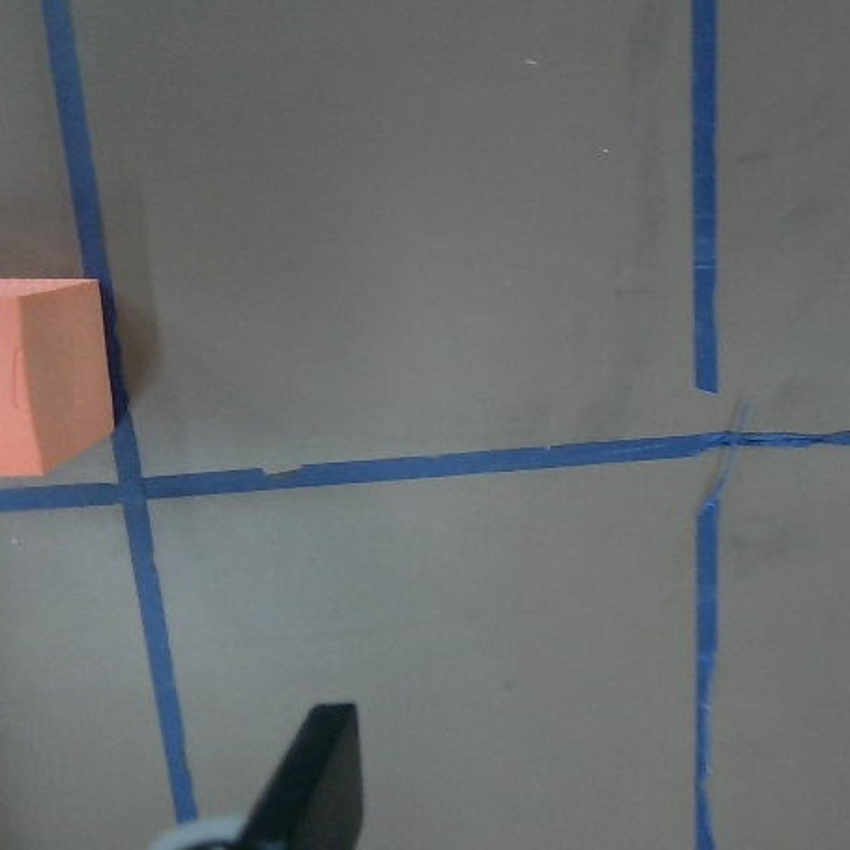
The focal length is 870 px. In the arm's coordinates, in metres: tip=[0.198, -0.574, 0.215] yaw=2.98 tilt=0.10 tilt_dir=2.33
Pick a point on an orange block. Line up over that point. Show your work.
Orange block: pixel (32, 405)
Where the gripper would land: (545, 458)
Gap right in the picture ~ -0.176 m
Gap up in the picture ~ 0.038 m
Picture right, in the arm's axes = (cos(yaw), sin(yaw)) = (cos(2.98), sin(2.98)) = (-0.987, 0.161)
Picture up, in the arm's axes = (-sin(yaw), cos(yaw)) = (-0.161, -0.987)
Move = gap right * picture right + gap up * picture up = -0.176 * (-0.987, 0.161) + 0.038 * (-0.161, -0.987) = (0.168, -0.066) m
Goal = tip + move = (0.198, -0.574) + (0.168, -0.066) = (0.366, -0.640) m
Length of the move = sqrt(0.168**2 + (-0.066)**2) = 0.180 m
Lined up to begin with (within 0.02 m)? 0.180 >= 0.02, so no
